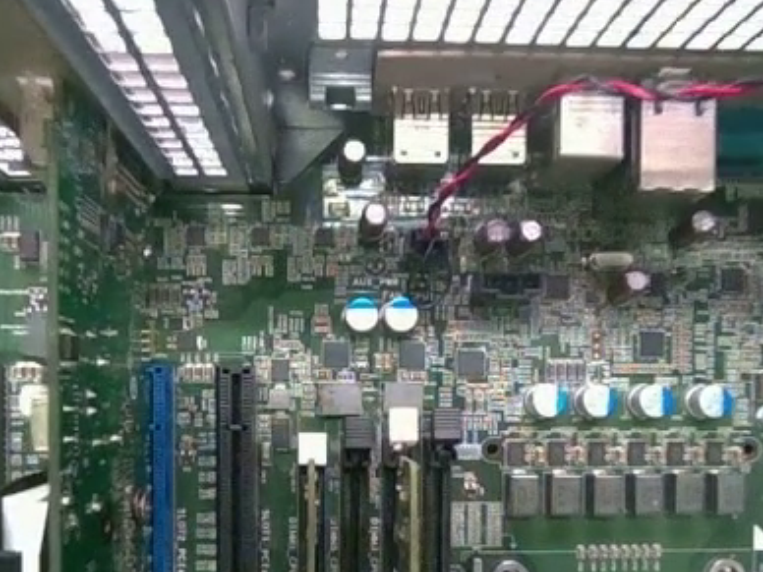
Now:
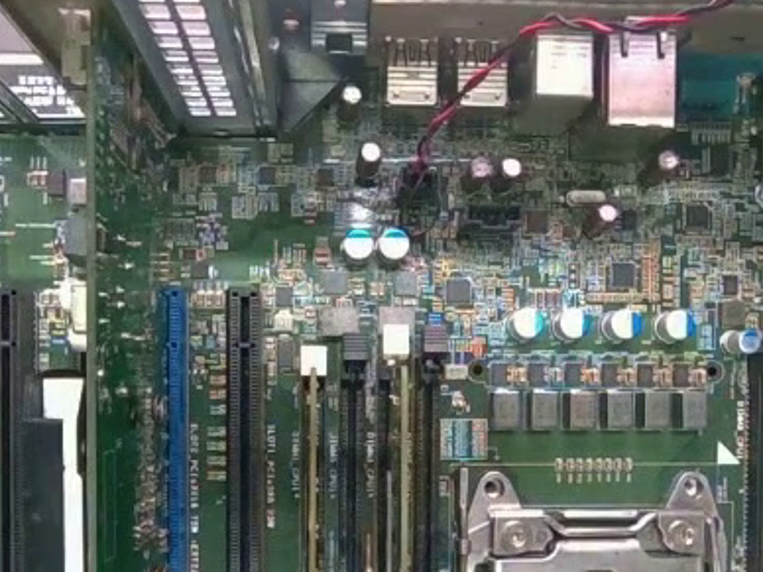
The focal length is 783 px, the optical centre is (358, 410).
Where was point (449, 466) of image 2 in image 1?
[461, 555]
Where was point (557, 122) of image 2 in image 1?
[581, 179]
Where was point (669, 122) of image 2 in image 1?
[708, 186]
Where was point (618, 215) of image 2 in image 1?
[648, 282]
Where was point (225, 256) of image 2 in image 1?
[215, 325]
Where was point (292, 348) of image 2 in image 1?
[288, 428]
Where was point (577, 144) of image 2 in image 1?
[601, 201]
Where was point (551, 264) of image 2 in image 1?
[573, 332]
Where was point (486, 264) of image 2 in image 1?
[502, 333]
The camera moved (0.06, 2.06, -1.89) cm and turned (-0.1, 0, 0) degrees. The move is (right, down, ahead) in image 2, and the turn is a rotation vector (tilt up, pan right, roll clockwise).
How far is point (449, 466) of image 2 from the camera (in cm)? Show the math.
In image 1: (461, 555)
Lens distortion: small
With the camera's turn undone = (461, 555) rotated by (0.1, 0, 0) degrees = (461, 554)
Shift in y = 554 - 466 = 88 px
Pixels from centre = 554 - 410 = 144 px
Depth = (focal length × move down - pixels from centre × move ahead) / shift = (783 × 2.06 - 144 × (-1.89)) / 88 = (1612.98 - (-272.16)) / 88 = 1885.14 / 88 = 21.4 cm
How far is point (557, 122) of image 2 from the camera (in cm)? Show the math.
In image 1: (581, 179)
Lens distortion: small
With the camera's turn undone = (581, 179) rotated by (0.1, 0, 0) degrees = (581, 178)
Shift in y = 178 - 122 = 56 px
Pixels from centre = 178 - 410 = -232 px
Depth = (focal length × move down - pixels from centre × move ahead) / shift = (783 × 2.06 - (-232) × (-1.89)) / 56 = (1612.98 - 438.48) / 56 = 1174.5 / 56 = 21.0 cm
